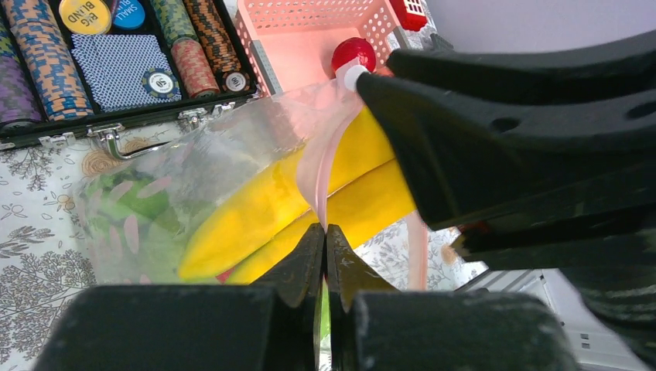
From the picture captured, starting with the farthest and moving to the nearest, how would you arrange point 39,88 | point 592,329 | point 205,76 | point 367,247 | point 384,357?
point 592,329
point 367,247
point 205,76
point 39,88
point 384,357

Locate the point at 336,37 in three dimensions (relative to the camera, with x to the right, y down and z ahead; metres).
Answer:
(0.013, -0.281, 0.615)

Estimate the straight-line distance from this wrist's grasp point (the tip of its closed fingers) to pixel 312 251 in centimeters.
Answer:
4.3

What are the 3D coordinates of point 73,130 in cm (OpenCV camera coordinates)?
(-26.5, -6.1, 33.9)

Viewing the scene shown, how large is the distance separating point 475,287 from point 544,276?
24.1 centimetres

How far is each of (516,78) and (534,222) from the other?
0.057 metres

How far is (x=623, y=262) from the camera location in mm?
89

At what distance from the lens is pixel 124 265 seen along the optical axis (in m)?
0.335

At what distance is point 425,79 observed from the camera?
15.9 centimetres

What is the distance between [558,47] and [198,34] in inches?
25.95

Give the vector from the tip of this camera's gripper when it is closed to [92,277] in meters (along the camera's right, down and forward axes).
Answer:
(-0.248, 0.075, 0.197)

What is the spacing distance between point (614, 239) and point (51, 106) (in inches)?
17.31

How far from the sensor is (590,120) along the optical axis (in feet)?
0.270

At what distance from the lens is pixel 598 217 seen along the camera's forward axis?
0.092m

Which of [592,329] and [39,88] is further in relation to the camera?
[592,329]

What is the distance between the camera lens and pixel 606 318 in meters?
0.118

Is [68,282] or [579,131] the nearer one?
[579,131]

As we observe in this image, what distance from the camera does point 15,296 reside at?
1.030 ft

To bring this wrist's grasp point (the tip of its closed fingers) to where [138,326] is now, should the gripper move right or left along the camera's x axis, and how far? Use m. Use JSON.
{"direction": "left", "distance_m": 0.016}

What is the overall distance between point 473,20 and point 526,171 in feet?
2.655

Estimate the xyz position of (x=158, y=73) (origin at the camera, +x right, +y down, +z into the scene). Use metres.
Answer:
(-0.210, -0.142, 0.405)

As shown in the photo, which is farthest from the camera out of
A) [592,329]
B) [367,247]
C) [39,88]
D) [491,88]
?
[592,329]

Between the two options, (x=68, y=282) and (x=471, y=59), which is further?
(x=68, y=282)

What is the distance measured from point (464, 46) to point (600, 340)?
0.705m

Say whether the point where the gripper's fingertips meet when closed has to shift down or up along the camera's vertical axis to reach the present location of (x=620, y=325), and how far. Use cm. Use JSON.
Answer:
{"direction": "down", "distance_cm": 2.9}

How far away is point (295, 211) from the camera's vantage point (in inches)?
6.48

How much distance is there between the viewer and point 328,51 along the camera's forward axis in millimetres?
594
